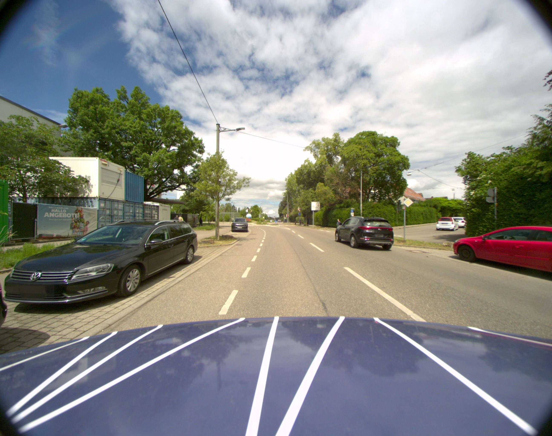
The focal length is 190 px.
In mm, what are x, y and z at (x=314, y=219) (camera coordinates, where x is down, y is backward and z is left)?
(-221, -49092, -9324)

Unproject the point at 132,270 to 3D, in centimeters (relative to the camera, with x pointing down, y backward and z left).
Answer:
(102, -392, 292)

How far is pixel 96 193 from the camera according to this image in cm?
1362

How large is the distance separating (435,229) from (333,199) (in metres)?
14.7

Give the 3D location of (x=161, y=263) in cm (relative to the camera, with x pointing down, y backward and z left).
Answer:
(109, -493, 294)

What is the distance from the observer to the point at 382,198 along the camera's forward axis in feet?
111

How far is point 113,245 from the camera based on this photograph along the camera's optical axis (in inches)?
208

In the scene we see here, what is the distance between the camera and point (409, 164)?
28.2m

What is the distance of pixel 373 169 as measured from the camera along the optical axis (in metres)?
28.1

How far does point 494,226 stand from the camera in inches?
392

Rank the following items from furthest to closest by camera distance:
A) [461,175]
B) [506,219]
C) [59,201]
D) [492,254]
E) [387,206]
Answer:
[387,206] → [59,201] → [461,175] → [506,219] → [492,254]

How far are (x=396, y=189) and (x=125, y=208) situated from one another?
34.2 meters

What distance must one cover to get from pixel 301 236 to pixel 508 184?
502 inches

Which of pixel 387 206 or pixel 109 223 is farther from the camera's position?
pixel 387 206

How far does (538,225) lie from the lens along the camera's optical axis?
27.0ft

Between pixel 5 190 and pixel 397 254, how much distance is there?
18.0m

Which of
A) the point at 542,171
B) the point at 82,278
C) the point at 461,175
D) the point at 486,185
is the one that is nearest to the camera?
the point at 82,278

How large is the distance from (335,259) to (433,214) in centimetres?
4612

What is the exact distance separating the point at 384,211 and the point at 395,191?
3893 mm

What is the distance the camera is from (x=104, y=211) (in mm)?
14226

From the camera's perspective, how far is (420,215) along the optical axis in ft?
121

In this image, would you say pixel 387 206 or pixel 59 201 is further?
pixel 387 206

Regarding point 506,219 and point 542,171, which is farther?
point 506,219
